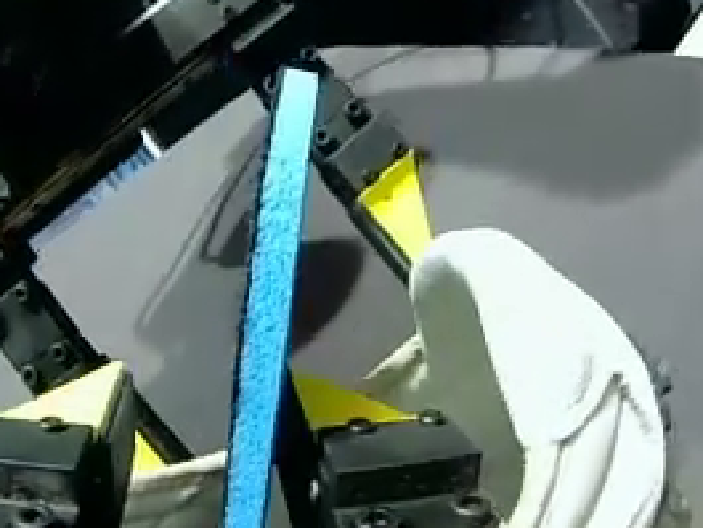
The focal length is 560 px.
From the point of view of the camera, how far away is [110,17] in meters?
0.127

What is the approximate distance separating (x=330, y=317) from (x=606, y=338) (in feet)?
0.770

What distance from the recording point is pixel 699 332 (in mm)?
188

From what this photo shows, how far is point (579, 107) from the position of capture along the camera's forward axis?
13.56 inches

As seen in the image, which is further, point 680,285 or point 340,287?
point 340,287

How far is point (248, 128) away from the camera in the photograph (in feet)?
2.316

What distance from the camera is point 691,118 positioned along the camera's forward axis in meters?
0.272

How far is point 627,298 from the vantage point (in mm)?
223

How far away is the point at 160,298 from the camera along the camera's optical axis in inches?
17.80

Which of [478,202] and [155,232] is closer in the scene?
[478,202]

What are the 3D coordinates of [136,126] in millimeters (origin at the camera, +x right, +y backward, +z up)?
(-61, -148, 39)

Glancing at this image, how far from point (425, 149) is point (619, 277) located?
0.216 m

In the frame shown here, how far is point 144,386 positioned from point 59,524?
1.031ft

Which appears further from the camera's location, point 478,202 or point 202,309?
point 202,309

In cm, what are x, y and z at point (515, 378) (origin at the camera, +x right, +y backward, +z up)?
(2.8, -9.1, -2.0)

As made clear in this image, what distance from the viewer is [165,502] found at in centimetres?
12.8

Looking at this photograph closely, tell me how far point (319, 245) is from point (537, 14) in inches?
89.21
